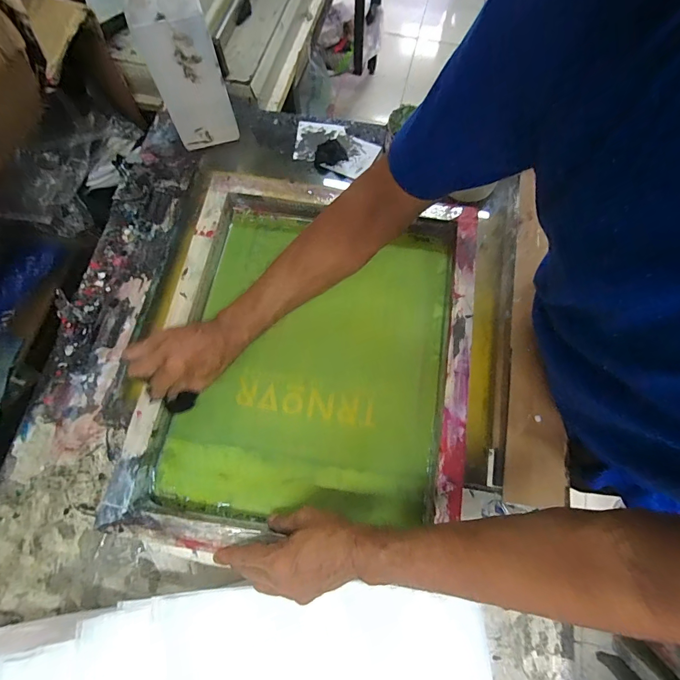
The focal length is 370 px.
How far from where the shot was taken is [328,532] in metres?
0.376

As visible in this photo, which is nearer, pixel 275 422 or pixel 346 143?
pixel 275 422

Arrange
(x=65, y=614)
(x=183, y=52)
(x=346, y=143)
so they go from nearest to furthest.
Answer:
(x=65, y=614) → (x=183, y=52) → (x=346, y=143)

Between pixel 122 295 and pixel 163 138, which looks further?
pixel 163 138

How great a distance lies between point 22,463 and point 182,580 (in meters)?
0.252

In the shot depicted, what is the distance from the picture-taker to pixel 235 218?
0.587m

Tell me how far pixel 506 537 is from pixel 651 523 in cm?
9.9

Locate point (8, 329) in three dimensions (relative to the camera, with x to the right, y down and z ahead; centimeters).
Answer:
(-58.8, -1.8, 66.2)

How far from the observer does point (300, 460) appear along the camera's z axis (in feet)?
1.573

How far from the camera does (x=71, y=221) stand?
0.678 metres

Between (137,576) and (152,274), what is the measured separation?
15.72 inches

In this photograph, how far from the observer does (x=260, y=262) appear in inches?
22.46

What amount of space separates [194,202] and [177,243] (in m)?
0.083

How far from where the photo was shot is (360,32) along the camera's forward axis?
135.9 centimetres

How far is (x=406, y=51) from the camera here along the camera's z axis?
1876mm

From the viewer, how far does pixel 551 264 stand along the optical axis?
0.302 metres

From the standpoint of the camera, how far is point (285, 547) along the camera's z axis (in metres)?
0.373

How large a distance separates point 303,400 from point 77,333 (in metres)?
0.320

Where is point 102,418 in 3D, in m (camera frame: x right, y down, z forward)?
(-0.315, 0.104, 0.495)

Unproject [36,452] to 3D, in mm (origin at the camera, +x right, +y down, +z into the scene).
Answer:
(-387, 144, 476)

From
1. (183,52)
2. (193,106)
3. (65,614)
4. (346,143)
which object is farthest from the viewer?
(346,143)

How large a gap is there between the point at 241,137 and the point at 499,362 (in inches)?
21.89

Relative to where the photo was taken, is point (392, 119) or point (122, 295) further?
point (392, 119)
